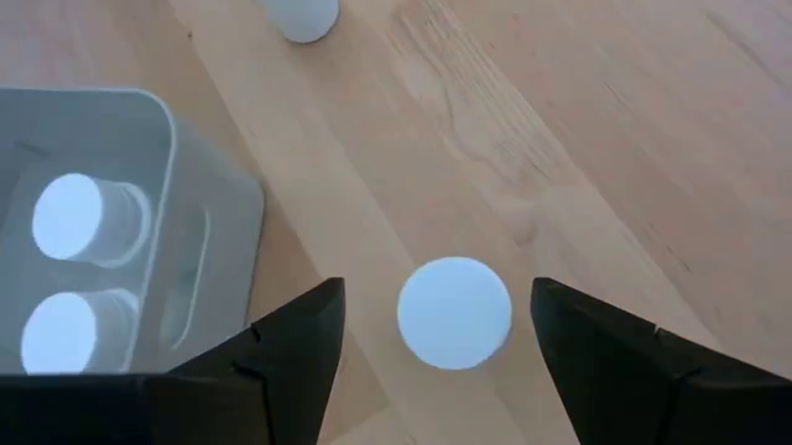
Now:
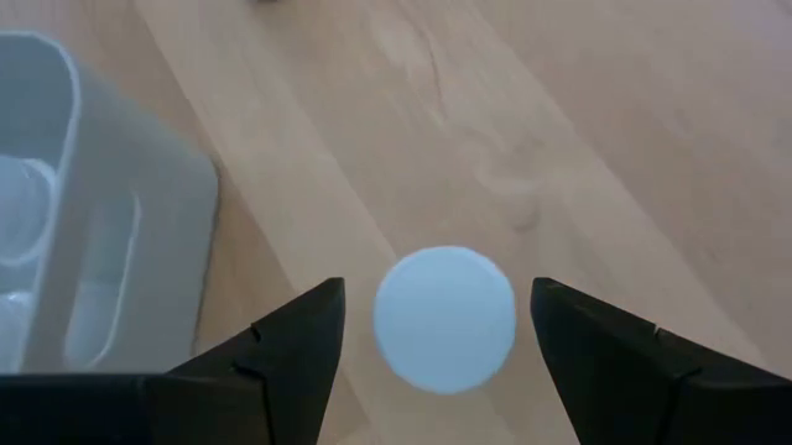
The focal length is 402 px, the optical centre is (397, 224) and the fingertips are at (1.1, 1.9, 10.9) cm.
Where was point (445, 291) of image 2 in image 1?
[456, 293]
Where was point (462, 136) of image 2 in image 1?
[471, 162]
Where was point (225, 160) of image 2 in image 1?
[268, 177]
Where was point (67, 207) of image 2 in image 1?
[167, 224]
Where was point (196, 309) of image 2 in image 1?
[246, 301]
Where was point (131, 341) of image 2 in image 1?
[202, 326]
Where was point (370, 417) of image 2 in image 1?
[391, 398]
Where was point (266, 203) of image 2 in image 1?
[303, 215]
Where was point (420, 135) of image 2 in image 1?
[435, 160]
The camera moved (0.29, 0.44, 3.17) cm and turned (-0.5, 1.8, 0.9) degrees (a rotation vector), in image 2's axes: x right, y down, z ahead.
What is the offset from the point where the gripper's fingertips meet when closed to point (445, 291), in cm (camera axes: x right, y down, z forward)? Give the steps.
Same point in image 1: (456, 293)
Lens distortion: small
Without the rotation = (456, 293) rotated by (0.5, -1.8, -0.9) degrees = (444, 288)
Shift in y = 288 - 291 = -3 px, too small to triangulate
Depth: about 11.5 cm
Right of the camera = (x - centre x) * depth / focal length = (445 - 397) * 11.5 / 402 = 1.4 cm
Down from the camera = (y - centre y) * depth / focal length = (291 - 224) * 11.5 / 402 = 1.9 cm
Offset = (right, down, depth) - fingertips = (1.4, 1.9, 11.5) - (1.1, 1.9, 10.9) = (0.3, 0.0, 0.6) cm
Would the fingertips close on that exact spot? maybe
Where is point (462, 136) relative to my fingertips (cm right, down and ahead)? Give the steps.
Same point in image 1: (471, 162)
Lens distortion: small
Without the rotation = (471, 162) rotated by (0.5, -1.8, -0.9) degrees = (457, 158)
Shift in y = 158 - 136 = 22 px
Pixels from centre = 158 - 224 = -66 px
Depth = (focal length * move down - pixels from centre * move ahead) / shift = (402 * 0.44 - (-66) * 3.17) / 22 = (176.88 - (-209.22)) / 22 = 386.1 / 22 = 17.6 cm
Right of the camera = (x - centre x) * depth / focal length = (462 - 397) * 17.6 / 402 = 2.8 cm
Down from the camera = (y - centre y) * depth / focal length = (136 - 224) * 17.6 / 402 = -3.9 cm
Offset = (right, down, depth) - fingertips = (2.8, -3.9, 17.6) - (1.1, 1.9, 10.9) = (1.7, -5.8, 6.7) cm
Would the fingertips close on that exact spot? no
